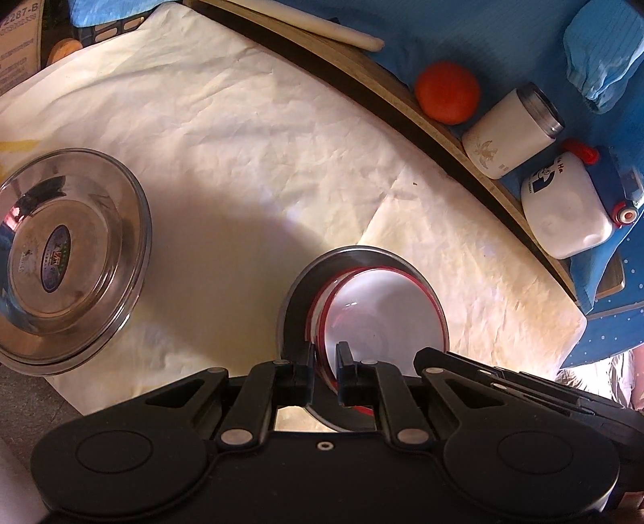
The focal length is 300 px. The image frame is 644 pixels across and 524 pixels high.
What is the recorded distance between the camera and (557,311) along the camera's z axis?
0.317 metres

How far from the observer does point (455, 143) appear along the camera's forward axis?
27.6 cm

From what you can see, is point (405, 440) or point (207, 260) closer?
point (405, 440)

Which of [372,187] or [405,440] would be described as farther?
[372,187]

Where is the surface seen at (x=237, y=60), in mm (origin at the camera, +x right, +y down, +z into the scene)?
(-105, -257, 278)

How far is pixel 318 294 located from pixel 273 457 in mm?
118

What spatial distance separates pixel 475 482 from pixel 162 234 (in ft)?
0.742

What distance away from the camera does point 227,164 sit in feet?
0.772

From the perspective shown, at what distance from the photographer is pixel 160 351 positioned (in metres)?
0.171

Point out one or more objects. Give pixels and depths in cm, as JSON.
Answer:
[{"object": "steel bowl", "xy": [296, 290], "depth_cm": 16.8}]

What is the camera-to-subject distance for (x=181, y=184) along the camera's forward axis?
0.214 metres

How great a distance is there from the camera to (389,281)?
0.177m

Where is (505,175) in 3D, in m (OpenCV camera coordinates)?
(0.209, -0.118, 0.290)

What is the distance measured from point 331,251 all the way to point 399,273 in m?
0.043

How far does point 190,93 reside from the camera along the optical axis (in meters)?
0.240

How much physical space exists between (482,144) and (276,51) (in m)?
0.264

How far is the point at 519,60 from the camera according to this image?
0.626 ft

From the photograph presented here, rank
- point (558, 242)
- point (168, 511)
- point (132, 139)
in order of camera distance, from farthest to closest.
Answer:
1. point (558, 242)
2. point (132, 139)
3. point (168, 511)
